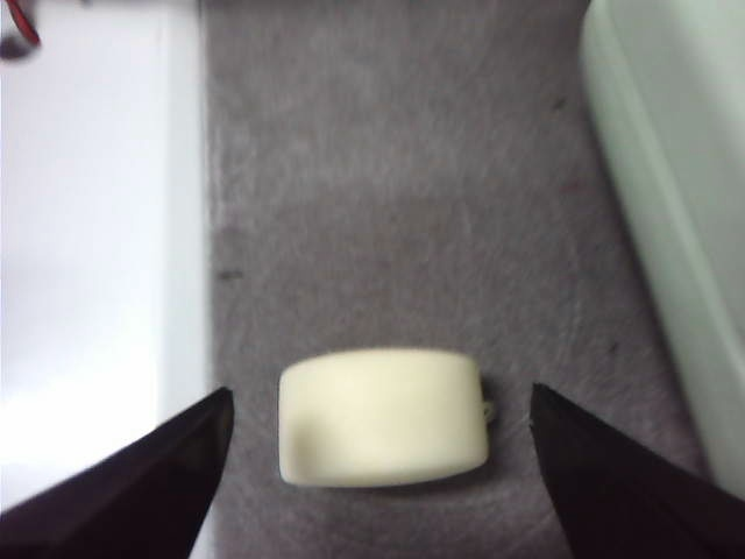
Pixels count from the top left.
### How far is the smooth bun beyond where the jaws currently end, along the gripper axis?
0.015 meters forward.

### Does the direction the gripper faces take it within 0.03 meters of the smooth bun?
Yes

